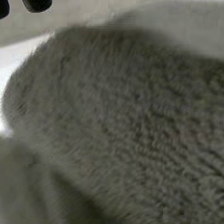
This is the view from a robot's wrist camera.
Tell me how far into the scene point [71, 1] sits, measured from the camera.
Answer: 668 millimeters
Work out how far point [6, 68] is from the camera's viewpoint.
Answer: 521 millimeters
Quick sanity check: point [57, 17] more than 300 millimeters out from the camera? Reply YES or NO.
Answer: YES
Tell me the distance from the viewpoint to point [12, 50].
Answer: 594 millimeters
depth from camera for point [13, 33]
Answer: 625 millimeters
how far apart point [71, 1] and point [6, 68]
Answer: 227 millimeters
